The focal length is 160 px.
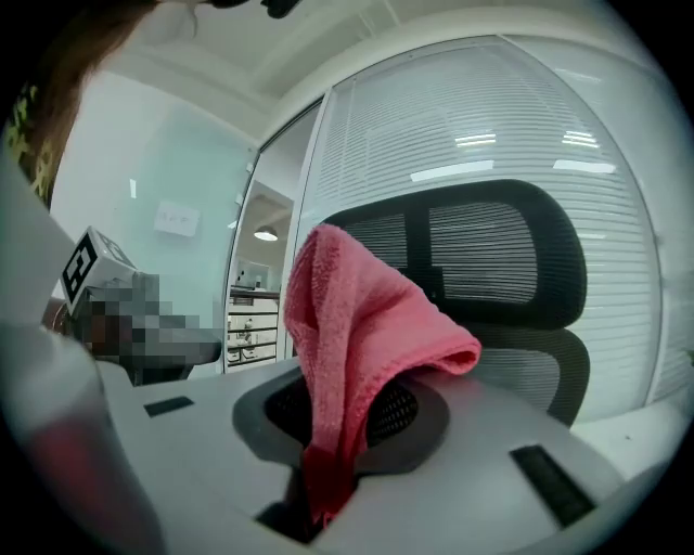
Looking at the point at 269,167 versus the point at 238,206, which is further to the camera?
the point at 269,167

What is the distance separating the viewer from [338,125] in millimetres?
622

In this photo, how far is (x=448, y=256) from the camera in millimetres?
173

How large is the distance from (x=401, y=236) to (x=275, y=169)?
206.5 cm

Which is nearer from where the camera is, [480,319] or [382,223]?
[480,319]

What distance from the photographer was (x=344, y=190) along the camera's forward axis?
52.8 centimetres

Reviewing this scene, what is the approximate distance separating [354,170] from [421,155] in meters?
0.232

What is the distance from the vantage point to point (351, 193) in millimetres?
506

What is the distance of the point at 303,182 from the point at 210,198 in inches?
37.26

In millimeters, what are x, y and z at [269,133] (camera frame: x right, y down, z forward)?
(-759, -1344, 1200)

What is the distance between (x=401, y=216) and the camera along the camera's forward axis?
0.207m

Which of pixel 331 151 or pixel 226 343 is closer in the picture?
pixel 331 151

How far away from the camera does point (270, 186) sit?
1619 mm

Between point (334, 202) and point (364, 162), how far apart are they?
177 millimetres

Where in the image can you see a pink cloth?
[354, 326]

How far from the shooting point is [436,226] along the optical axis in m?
0.180

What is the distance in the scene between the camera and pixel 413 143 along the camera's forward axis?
1.332 feet

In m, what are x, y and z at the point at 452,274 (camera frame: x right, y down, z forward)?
(0.121, 0.002, 0.171)
